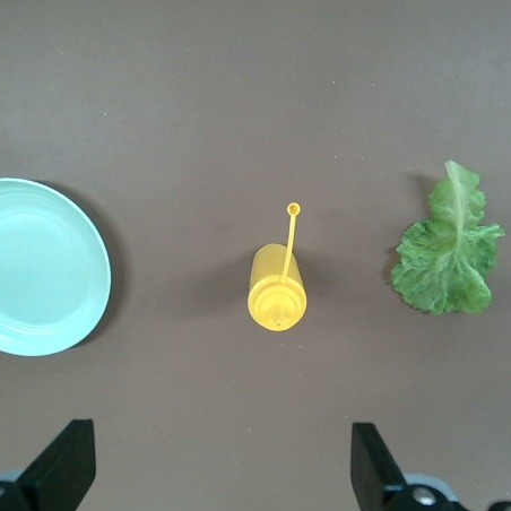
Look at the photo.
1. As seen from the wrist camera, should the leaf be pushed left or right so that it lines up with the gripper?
left
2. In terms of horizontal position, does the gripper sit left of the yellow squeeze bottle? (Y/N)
Y
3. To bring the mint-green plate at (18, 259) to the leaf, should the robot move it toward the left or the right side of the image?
right
